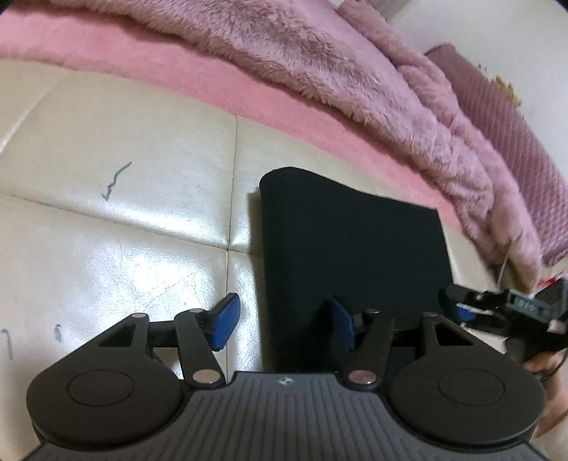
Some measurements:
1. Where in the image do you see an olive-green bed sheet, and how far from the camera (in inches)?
Olive-green bed sheet not found
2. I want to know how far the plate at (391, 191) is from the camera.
No plate in this image
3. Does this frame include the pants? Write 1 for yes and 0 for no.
1
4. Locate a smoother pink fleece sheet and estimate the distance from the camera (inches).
(227, 89), 10.2 inches
